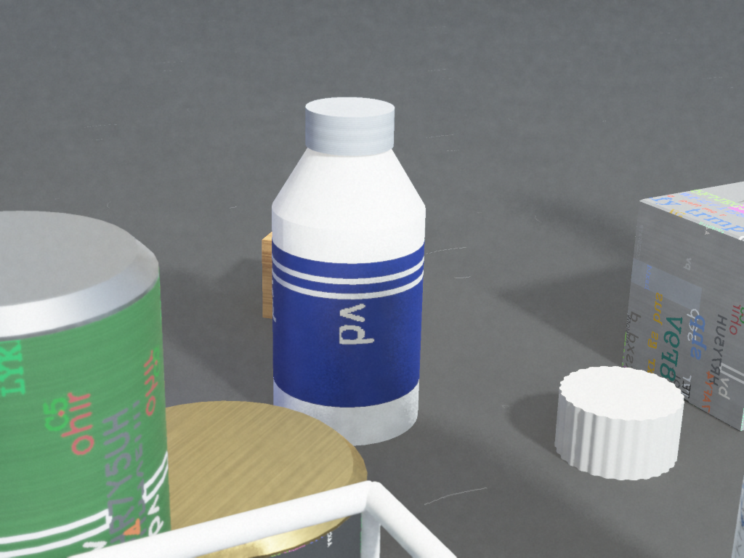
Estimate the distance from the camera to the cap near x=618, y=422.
15.6in
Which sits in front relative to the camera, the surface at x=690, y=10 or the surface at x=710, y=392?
the surface at x=710, y=392
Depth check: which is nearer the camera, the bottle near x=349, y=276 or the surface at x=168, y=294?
the bottle near x=349, y=276
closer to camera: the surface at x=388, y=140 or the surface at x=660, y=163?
the surface at x=388, y=140
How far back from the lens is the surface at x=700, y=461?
16.3in
